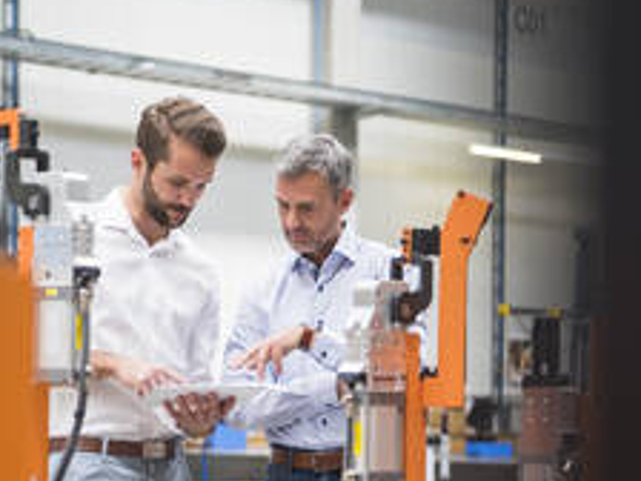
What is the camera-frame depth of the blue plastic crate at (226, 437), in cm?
970.3
